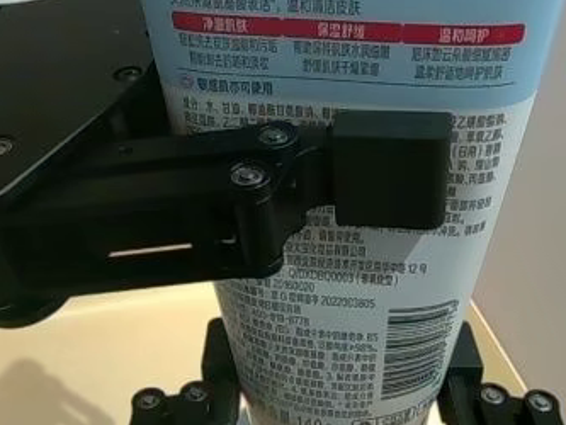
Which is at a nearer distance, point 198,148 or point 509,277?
point 198,148

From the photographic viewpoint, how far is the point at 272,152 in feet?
0.30

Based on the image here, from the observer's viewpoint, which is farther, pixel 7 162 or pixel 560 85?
pixel 560 85

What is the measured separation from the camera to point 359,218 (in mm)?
101

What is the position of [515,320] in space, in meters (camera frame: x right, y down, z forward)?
(0.150, 0.069, 0.426)

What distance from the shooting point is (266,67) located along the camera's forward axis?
0.09 meters

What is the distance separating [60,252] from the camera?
3.50 inches

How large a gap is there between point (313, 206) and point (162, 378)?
33.3 centimetres

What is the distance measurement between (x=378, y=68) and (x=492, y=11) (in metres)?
0.02

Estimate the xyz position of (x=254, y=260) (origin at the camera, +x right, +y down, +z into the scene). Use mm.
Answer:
(-4, 7, 96)

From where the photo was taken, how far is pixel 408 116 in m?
0.09

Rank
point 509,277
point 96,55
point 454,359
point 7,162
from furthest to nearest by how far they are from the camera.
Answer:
point 509,277 > point 454,359 > point 96,55 > point 7,162

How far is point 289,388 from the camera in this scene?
0.14 metres

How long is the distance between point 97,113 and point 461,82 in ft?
0.18

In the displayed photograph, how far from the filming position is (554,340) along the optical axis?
403 millimetres

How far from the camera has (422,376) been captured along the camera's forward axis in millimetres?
141

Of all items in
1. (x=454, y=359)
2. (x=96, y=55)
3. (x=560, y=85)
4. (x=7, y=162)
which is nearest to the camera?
(x=7, y=162)

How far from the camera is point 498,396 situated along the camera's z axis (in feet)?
0.49

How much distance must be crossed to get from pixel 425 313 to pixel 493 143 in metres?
0.04

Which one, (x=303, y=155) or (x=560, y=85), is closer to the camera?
(x=303, y=155)

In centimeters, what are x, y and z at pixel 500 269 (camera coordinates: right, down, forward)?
(14.2, 3.7, 43.2)

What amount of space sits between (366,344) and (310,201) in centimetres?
4.2

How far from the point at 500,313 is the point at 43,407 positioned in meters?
0.28
